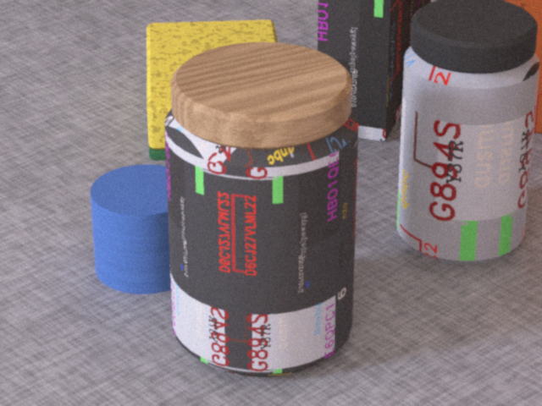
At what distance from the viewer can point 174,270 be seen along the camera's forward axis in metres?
0.65

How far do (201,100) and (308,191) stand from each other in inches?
2.15

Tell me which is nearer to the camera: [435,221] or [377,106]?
[435,221]

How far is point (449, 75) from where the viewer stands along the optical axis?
2.244ft

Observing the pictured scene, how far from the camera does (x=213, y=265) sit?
0.63m

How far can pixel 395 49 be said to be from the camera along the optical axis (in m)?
0.83

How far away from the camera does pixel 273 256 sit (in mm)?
619

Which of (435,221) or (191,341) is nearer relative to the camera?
(191,341)

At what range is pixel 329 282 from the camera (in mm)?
638

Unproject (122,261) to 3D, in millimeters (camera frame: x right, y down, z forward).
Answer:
(-67, 26, 703)

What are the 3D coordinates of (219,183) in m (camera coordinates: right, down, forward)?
(-0.020, -0.007, 0.606)

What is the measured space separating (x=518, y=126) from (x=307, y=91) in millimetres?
129

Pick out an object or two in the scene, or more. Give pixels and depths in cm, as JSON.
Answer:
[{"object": "jar", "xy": [262, 207], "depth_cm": 60.7}]

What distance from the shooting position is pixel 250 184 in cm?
60.3

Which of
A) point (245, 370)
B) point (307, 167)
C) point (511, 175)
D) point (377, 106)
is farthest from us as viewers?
point (377, 106)

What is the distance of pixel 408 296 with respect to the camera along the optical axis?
0.71m

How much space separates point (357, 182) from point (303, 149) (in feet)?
0.66

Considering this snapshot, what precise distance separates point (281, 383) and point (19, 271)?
15.0cm
